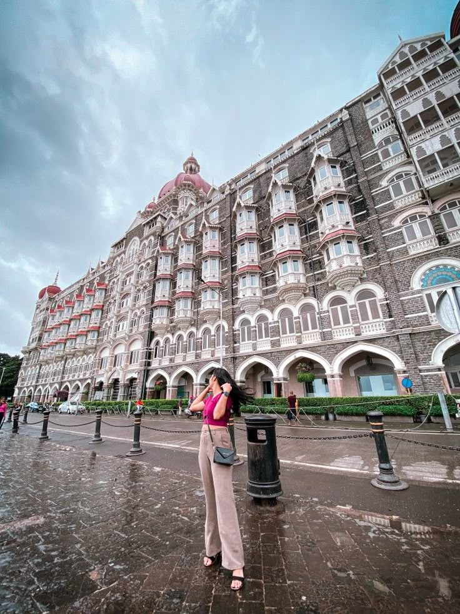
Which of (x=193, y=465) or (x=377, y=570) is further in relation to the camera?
(x=193, y=465)

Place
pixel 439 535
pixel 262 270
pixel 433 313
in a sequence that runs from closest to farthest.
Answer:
pixel 439 535
pixel 433 313
pixel 262 270

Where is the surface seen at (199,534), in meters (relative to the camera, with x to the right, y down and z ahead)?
(-0.37, 2.76, 3.13)

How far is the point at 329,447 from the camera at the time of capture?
7.71 meters

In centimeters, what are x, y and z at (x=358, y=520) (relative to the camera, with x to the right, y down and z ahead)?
(167, 277, 333)

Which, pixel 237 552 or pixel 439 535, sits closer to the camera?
pixel 237 552

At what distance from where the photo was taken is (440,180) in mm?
14016

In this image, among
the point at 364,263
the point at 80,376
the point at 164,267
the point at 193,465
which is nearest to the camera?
the point at 193,465

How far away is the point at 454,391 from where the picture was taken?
48.5 ft

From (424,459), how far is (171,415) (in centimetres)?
1914

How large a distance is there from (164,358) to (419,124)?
2699cm

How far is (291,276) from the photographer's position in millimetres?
18188

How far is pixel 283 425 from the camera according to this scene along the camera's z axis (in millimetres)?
13328

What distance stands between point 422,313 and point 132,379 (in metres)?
27.6

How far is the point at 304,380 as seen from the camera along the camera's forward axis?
16.3 meters

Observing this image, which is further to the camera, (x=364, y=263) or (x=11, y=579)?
(x=364, y=263)

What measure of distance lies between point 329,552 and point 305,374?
47.2 feet

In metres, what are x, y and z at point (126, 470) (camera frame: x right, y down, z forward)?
(-2.41, 3.81, 5.98)

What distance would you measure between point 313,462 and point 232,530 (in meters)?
4.60

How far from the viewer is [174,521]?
137 inches

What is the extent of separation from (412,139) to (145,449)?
2129 centimetres

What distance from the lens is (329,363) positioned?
15.8 metres

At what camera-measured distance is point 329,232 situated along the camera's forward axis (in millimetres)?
17141
